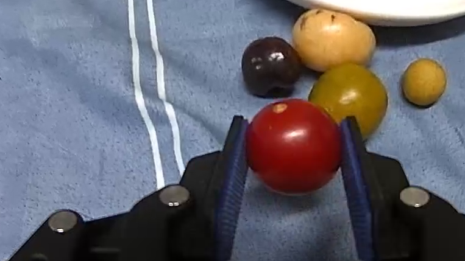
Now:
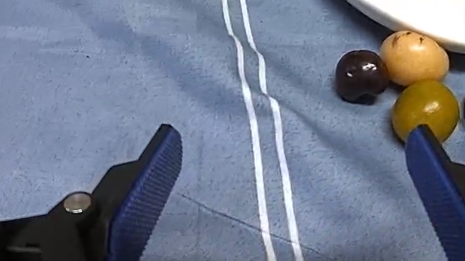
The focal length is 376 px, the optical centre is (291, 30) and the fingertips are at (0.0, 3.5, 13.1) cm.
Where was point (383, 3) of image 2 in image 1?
out of view
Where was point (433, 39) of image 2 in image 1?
[351, 15]
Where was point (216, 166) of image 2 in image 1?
[116, 182]
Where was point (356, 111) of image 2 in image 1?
[267, 107]
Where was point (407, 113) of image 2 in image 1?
[321, 105]
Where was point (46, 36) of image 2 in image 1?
out of view
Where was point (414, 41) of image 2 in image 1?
[325, 21]
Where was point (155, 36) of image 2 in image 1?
[53, 49]
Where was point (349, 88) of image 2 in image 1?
[256, 82]
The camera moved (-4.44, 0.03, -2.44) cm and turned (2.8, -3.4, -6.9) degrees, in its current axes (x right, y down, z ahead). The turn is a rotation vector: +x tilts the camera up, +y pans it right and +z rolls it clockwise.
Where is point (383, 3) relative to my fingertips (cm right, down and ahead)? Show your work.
In image 1: out of view, so can't triangulate
Depth ≈ 28.3 cm
Right of the camera = (x - centre x) * depth / focal length = (383 - 291) * 28.3 / 376 = 6.9 cm
Down from the camera = (y - centre y) * depth / focal length = (3 - 30) * 28.3 / 376 = -2.0 cm
Offset = (right, down, depth) - fingertips = (6.9, -2.0, 28.3) - (0.0, 3.5, 13.1) = (6.9, -5.5, 15.2) cm
Between the fingers? no
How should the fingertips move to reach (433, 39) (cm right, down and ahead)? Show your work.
In image 1: (351, 15)
Lens distortion: too large to triangulate
Depth ≈ 22.4 cm
Right of the camera ≈ 8.9 cm
Down from the camera ≈ 0.6 cm
Offset = (right, down, depth) - fingertips = (8.9, 0.6, 22.4) - (0.0, 3.5, 13.1) = (8.9, -2.9, 9.3) cm
Between the fingers? no
